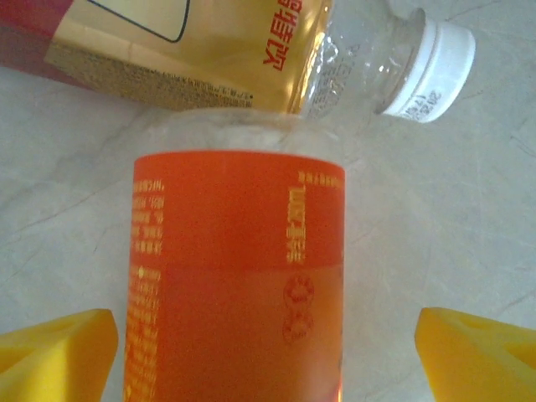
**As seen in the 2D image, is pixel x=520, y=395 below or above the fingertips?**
below

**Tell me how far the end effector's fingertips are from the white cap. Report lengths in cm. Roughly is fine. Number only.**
9

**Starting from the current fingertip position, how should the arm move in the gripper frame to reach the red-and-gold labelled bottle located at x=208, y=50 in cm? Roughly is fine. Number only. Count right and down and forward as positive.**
[-1, -7, +2]

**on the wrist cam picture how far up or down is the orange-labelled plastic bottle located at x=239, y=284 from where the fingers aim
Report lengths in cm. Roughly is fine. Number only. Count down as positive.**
-3

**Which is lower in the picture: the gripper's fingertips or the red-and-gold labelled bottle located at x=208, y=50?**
the gripper's fingertips

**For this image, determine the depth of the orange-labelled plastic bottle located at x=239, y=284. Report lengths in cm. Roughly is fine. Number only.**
7

